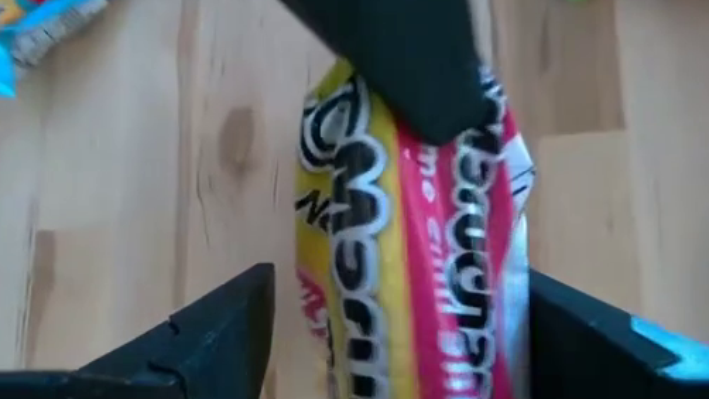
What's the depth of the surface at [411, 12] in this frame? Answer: roughly 2.6 in
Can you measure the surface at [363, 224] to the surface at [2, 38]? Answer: roughly 8.9 in
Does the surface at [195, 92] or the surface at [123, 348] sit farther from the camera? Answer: the surface at [195, 92]
